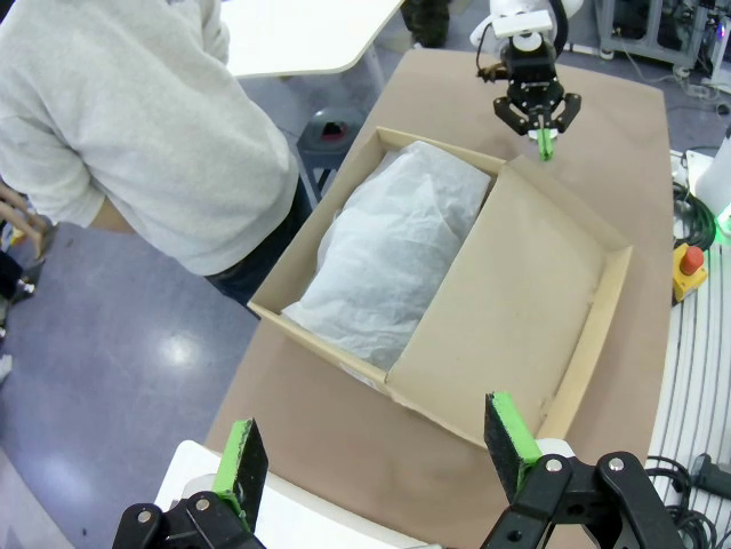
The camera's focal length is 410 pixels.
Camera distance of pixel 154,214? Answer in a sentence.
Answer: From the lens, pixel 154,214 is about 55.3 cm away.
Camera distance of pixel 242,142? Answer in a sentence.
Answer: From the lens, pixel 242,142 is about 57.4 cm away.
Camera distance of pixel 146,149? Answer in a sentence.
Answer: From the lens, pixel 146,149 is about 47.1 cm away.
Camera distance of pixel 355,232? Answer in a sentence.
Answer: From the lens, pixel 355,232 is about 52.6 cm away.
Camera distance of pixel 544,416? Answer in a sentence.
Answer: From the lens, pixel 544,416 is about 47.7 cm away.
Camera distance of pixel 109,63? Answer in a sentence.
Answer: From the lens, pixel 109,63 is about 38.6 cm away.
